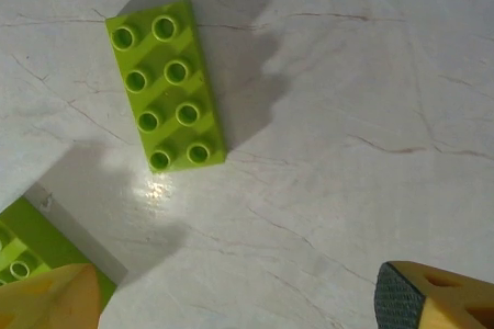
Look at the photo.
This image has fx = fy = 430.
(1) In the approach direction, what's the distance between the fingertips and the lime-green lego seen at (159, 56), in m? Leave out the unit.
Solution: 0.085
(2) Is the lime-green lego seen at (159, 56) left or right of the robot hand?
Solution: left
(3) How far vertically does the lime-green lego seen at (159, 56) sit from the gripper's forward line, in the gripper's own frame, in m? Leave out the unit. Positive means down.
Solution: -0.025
